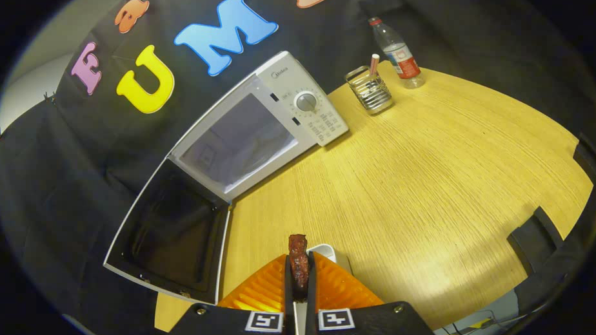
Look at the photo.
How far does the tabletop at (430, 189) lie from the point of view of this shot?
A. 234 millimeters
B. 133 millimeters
A.
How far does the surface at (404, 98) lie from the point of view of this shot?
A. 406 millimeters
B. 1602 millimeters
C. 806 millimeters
A.
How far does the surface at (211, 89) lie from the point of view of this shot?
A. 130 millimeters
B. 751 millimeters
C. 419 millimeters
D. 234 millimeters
B.
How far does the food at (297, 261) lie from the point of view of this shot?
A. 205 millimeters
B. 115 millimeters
B.
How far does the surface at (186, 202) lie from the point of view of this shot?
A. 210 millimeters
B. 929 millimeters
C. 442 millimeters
C.
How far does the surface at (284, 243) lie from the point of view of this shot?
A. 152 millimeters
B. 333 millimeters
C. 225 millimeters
B.
